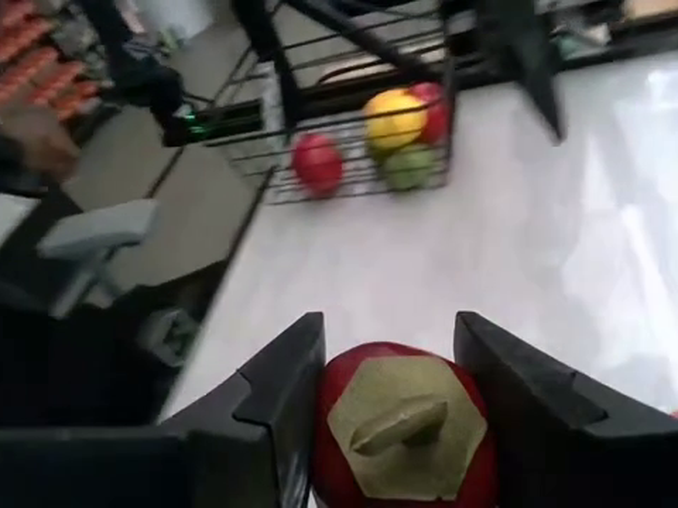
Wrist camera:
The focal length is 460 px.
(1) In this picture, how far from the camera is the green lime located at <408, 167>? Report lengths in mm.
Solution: It's 502 millimeters away.
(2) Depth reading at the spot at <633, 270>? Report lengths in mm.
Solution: Somewhere near 372 millimeters.
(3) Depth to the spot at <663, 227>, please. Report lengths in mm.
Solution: Roughly 390 millimeters.
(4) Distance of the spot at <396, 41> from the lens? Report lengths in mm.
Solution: 712 millimeters.
